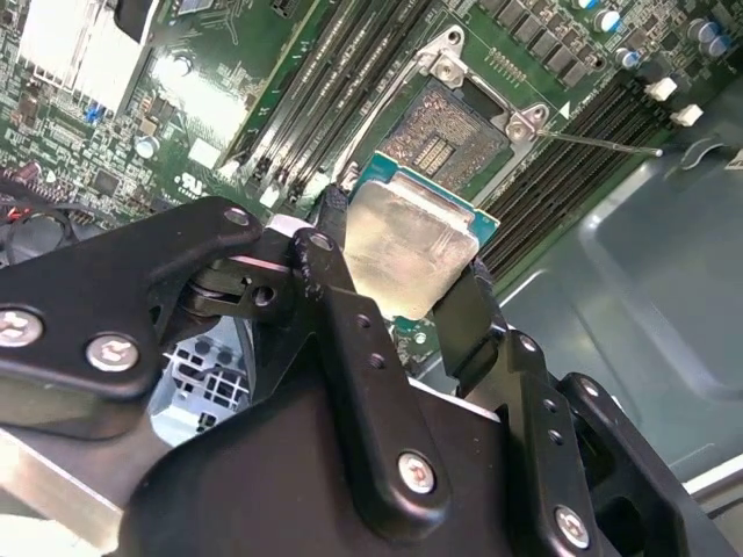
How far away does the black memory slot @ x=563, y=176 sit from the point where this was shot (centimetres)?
around 23.9 cm
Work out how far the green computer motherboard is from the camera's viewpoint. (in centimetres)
around 19.6 cm
